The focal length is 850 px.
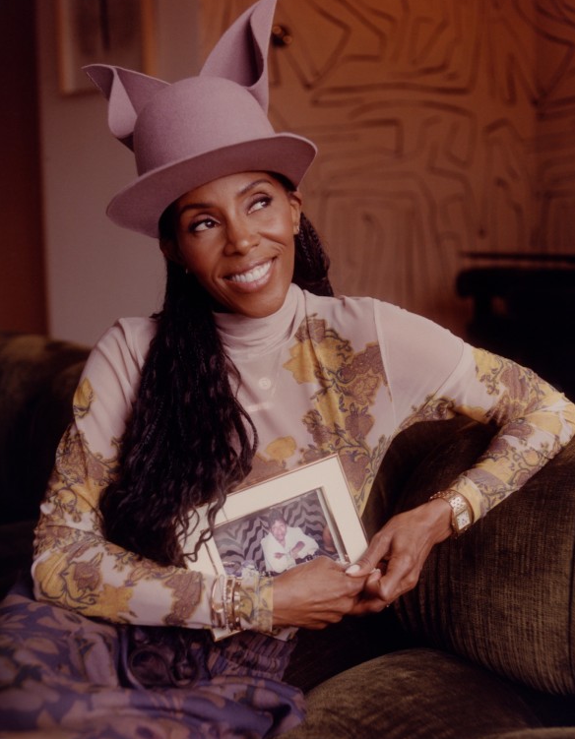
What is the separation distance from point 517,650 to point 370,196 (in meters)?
2.47

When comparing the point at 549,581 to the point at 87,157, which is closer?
the point at 549,581

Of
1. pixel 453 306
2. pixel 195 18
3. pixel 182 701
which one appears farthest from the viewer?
pixel 453 306

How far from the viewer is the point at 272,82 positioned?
9.35 ft

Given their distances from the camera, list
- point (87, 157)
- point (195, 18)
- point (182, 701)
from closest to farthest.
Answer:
point (182, 701) → point (195, 18) → point (87, 157)

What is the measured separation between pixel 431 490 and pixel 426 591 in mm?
156

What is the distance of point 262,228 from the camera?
1173 millimetres

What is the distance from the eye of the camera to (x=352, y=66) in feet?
10.6

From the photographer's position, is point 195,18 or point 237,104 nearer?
point 237,104

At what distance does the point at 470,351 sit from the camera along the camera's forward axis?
127cm

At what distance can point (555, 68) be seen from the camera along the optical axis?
150 inches

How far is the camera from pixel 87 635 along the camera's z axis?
115cm

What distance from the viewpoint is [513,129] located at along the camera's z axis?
153 inches

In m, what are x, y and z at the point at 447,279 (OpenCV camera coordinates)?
(0.71, -0.40, 3.78)

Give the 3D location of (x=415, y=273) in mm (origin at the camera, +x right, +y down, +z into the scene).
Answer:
(551, -417, 3670)

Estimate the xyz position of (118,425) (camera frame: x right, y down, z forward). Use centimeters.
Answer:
(-25, 8, 125)

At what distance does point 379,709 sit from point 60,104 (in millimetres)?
2797

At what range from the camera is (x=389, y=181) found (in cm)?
351

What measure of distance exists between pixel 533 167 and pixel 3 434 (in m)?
2.82

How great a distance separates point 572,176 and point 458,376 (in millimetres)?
2925

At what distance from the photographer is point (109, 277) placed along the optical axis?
3151 millimetres

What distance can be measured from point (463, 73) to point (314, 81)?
941 mm
